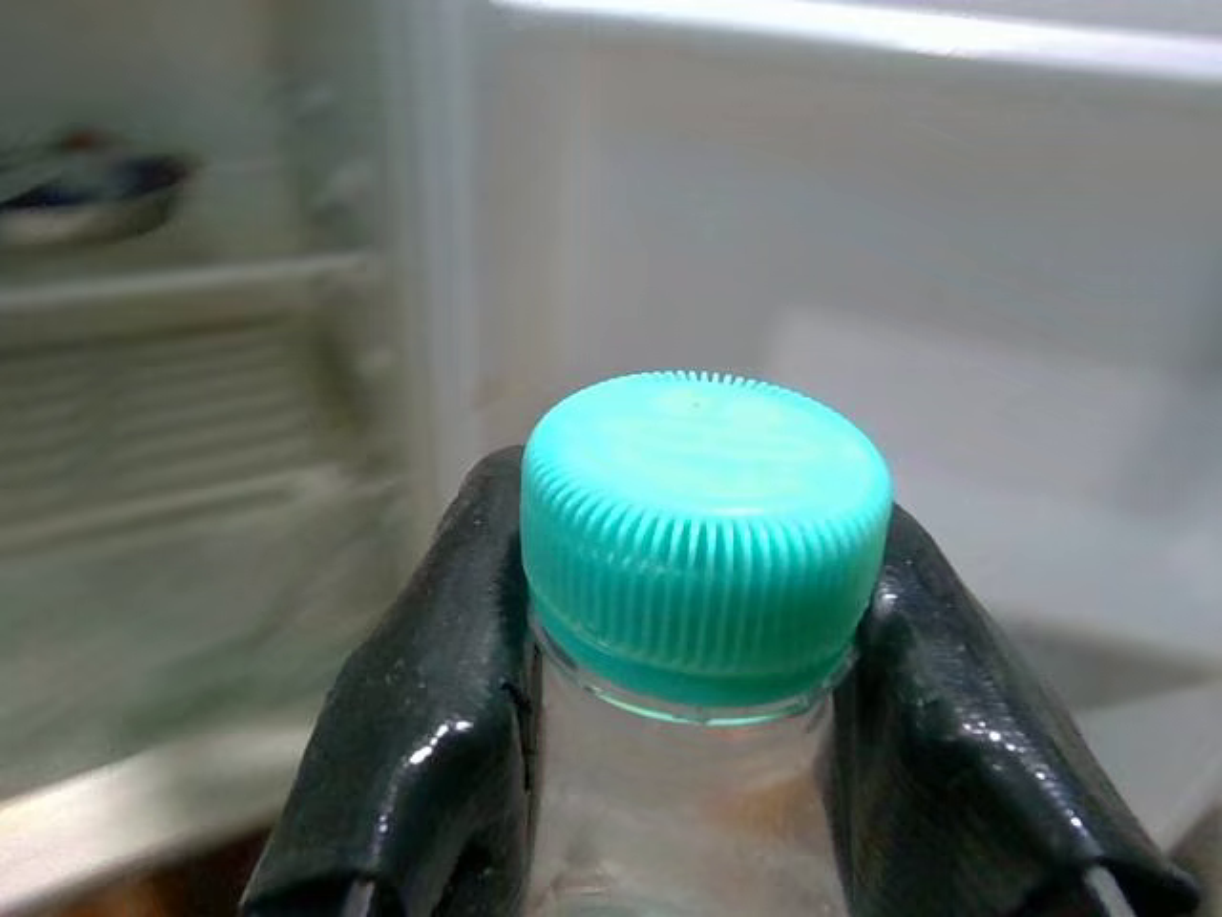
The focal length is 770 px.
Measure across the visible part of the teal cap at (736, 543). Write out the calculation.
Real span: about 3.0 cm
Endpoints: (522, 513), (878, 564)
Span in the image = sqrt((878 - 522)^2 + (564 - 513)^2) = 360 px
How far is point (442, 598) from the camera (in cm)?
6.4
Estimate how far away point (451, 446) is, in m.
0.44
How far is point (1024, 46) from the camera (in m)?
0.23
